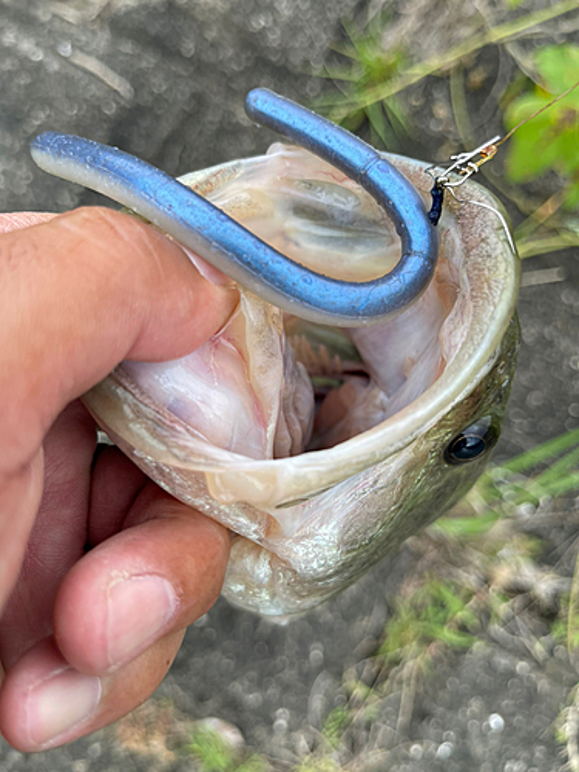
- depth reading for the curved blue lure @ (244, 243): 0.175 m
- distance from camera to point (169, 204): 0.176 m
- point-to-point distance point (169, 204)–the curved blue lure @ (244, 243): 0.014 m
- point (74, 374) camera range: 0.178 m
- estimated depth of point (195, 456): 0.192 m
- distance from camera to point (104, 173): 0.177 m
